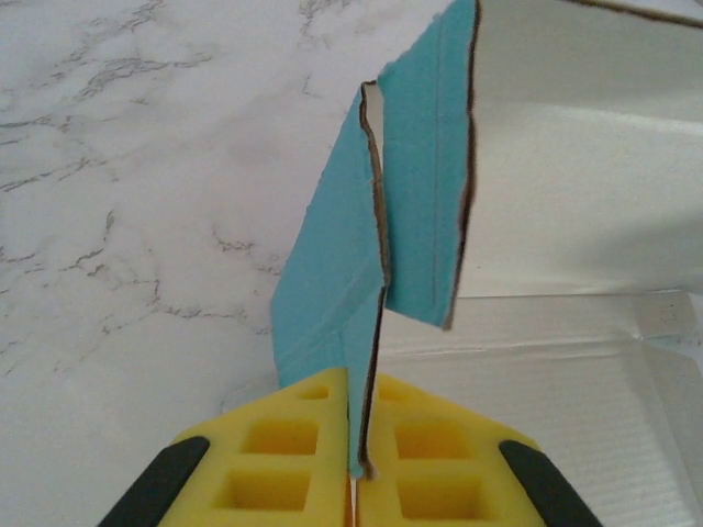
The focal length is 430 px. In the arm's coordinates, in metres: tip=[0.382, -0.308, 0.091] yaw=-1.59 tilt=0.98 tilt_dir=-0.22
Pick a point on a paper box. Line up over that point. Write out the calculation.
Paper box: at (570, 186)
Going straight down, the gripper lands at: (354, 395)
Gap right in the picture: about 0.077 m
Gap up in the picture: about 0.072 m
Picture right, in the arm's axes = (cos(yaw), sin(yaw)) = (cos(-1.59), sin(-1.59)) = (-0.019, -1.000)
Picture up, in the arm's axes = (-sin(yaw), cos(yaw)) = (1.000, -0.019)
Move = gap right * picture right + gap up * picture up = 0.077 * (-0.019, -1.000) + 0.072 * (1.000, -0.019) = (0.071, -0.078) m
Goal = tip + move = (0.382, -0.308) + (0.071, -0.078) = (0.453, -0.386) m
Distance to move = sqrt(0.071^2 + (-0.078)^2) = 0.105 m
Lined up to begin with (within 0.02 m)? 0.105 >= 0.02, so no
